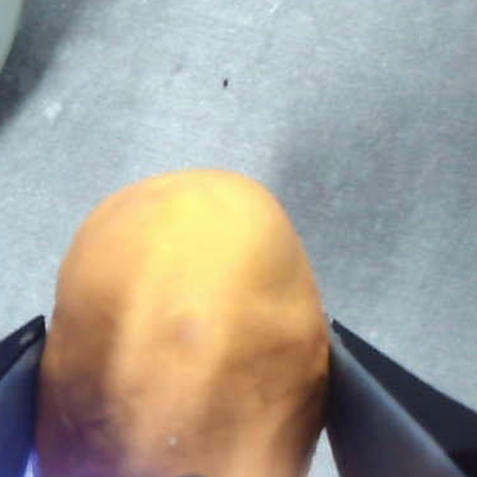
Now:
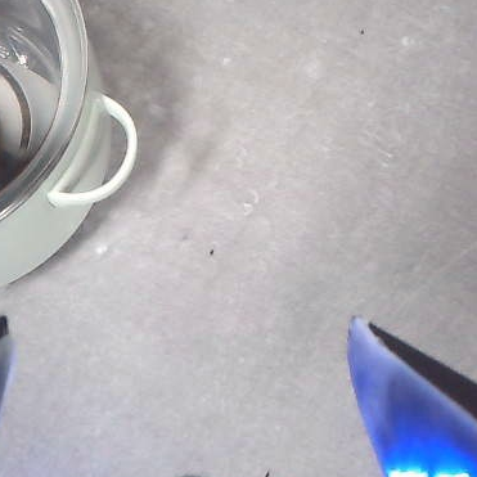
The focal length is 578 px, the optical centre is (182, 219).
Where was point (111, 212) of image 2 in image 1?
[57, 50]
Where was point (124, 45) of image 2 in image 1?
out of view
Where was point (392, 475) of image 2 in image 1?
on the gripper
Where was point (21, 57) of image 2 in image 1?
out of view
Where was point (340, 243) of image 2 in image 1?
[434, 28]
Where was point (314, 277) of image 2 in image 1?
[399, 90]
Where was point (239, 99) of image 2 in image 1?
out of view
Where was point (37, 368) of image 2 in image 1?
out of view
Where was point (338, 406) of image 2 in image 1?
on the gripper
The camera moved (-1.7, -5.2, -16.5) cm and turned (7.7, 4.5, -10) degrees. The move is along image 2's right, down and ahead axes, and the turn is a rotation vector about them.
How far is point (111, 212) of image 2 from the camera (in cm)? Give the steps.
Same point in image 1: (57, 50)
Lens distortion: small
Without the rotation = (57, 50) rotated by (-7.7, -4.5, 10) degrees = (38, 106)
Parallax in y = 106 − 212 = -106 px
Pixels from centre = 106 − 219 = -113 px
Depth = (focal length × move down − pixels from centre × move ahead) ÷ parallax = (578 × (-5.2) − (-113) × (-16.5)) ÷ (-106) = (-3005.6 − 1864.5) ÷ (-106) = -4870.1 ÷ (-106) = 45.9 cm
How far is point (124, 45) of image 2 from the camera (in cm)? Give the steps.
Same point in image 1: out of view, so can't triangulate
Depth ≈ 49.7 cm
